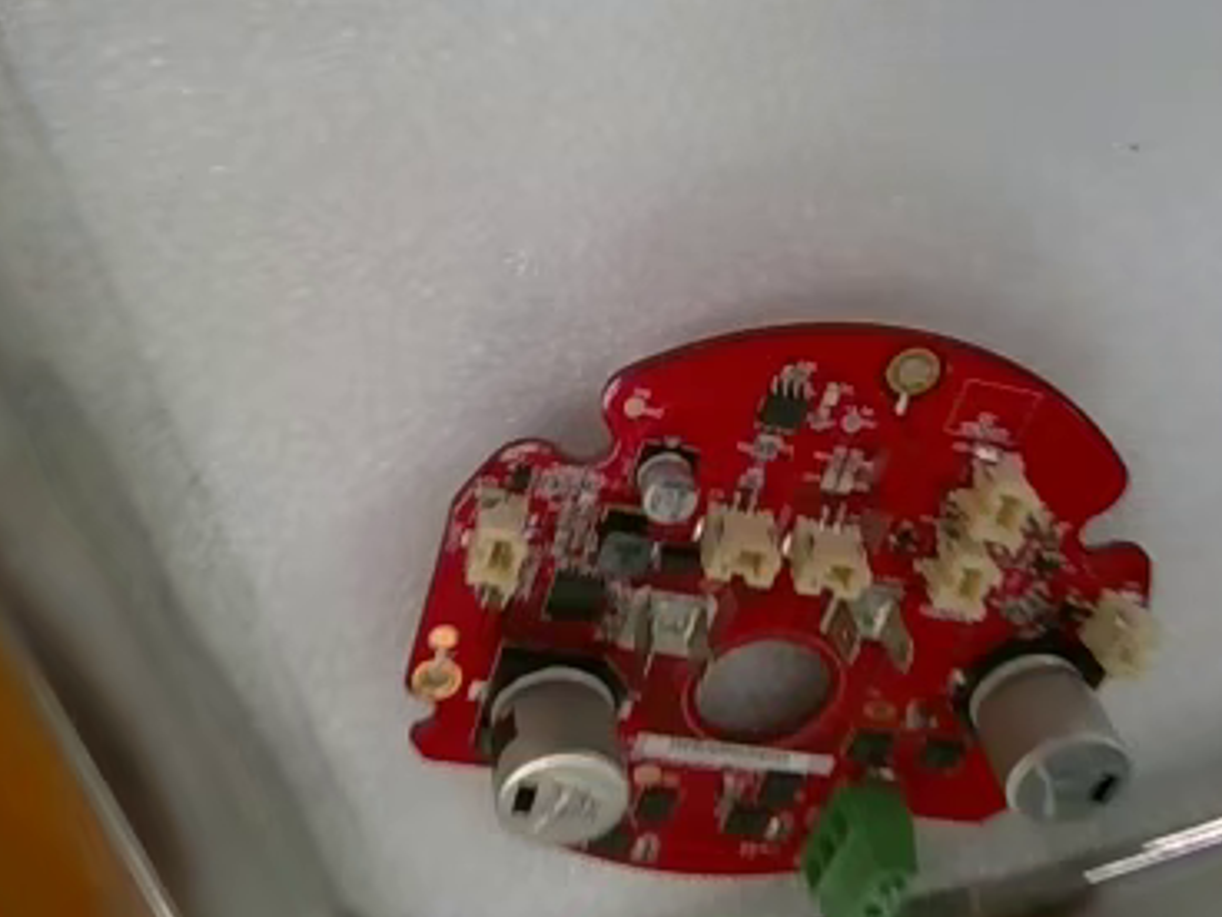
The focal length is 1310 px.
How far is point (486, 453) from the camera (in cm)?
16.1
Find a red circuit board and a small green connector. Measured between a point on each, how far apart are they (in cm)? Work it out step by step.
Red circuit board: at (898, 443), depth ≈ 14.9 cm
Small green connector: at (858, 862), depth ≈ 17.3 cm
Offset in the image plane ≈ 5.7 cm
Depth offset = 17.3 − 14.9 = 2.4 cm
Total distance = √(offset in the image plane² + depth offset²) = √(5.7² + 2.4²) = 6.2 cm
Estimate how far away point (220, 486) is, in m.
0.159
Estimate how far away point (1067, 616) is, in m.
0.165
